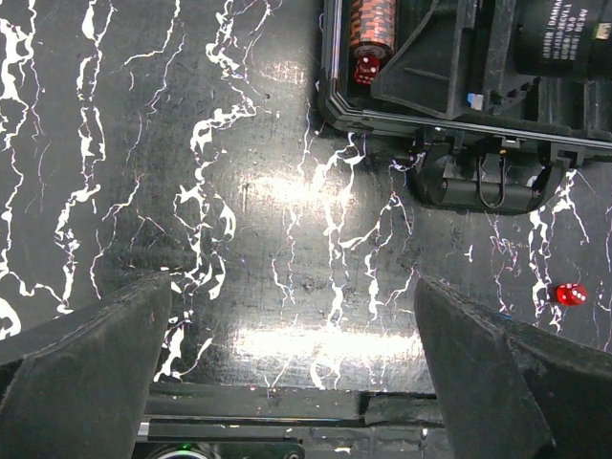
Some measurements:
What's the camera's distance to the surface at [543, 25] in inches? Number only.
8.7
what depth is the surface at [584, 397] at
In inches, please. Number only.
2.5
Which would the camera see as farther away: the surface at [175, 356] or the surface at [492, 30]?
surface at [175, 356]
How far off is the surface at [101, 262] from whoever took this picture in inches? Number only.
12.8
